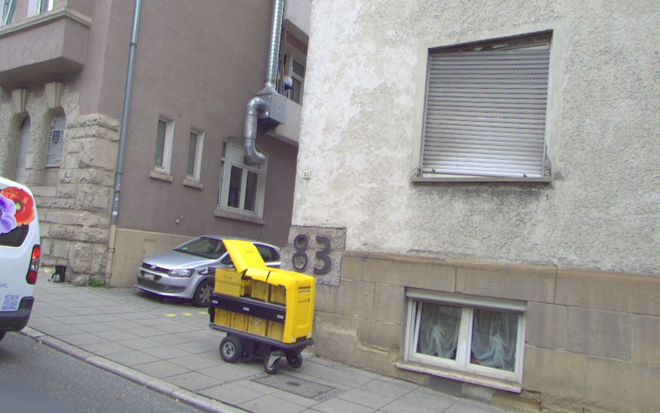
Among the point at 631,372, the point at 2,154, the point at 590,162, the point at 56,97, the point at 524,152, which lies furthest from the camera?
the point at 2,154

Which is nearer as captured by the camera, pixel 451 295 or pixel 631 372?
pixel 631 372

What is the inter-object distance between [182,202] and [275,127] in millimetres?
3887

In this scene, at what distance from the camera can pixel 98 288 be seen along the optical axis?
976cm

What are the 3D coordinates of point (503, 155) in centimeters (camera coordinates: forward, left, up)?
(595, -207, 57)

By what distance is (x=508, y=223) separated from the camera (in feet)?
18.8

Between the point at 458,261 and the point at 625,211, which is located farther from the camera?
the point at 458,261

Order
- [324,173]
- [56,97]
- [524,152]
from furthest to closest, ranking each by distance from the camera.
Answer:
[56,97] > [324,173] > [524,152]

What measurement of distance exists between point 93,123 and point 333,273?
20.9 ft

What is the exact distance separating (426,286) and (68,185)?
8003 mm

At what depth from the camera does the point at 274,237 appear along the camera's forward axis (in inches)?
598

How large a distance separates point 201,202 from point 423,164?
7.56m

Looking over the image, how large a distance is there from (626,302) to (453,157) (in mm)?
2461

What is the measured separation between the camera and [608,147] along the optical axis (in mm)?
5344

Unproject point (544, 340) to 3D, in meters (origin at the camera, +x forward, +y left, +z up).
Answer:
(5.29, -2.31, -1.39)

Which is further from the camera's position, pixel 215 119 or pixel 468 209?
pixel 215 119

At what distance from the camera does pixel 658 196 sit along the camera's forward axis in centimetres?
507

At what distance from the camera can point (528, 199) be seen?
566cm

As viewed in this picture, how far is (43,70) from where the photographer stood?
421 inches

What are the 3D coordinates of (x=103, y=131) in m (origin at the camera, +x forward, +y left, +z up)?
(10.05, 4.67, 1.47)

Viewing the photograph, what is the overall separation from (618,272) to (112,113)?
9.45 metres

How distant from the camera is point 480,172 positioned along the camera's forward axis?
19.9 feet

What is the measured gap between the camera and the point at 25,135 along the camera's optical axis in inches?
471
